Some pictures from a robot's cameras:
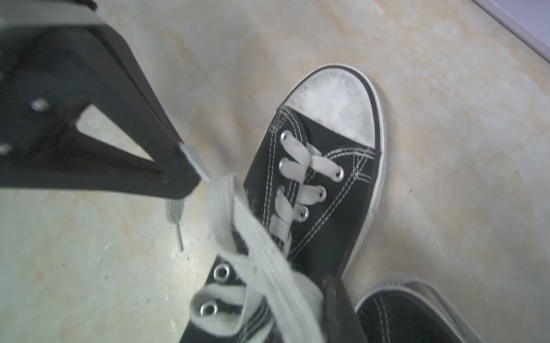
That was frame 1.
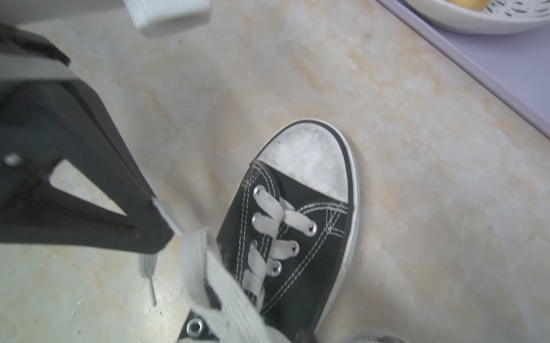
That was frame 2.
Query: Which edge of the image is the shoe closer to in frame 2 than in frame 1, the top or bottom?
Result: Bottom.
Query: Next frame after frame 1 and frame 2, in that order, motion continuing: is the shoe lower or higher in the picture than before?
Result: Lower.
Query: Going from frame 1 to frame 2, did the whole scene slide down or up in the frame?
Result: Down.
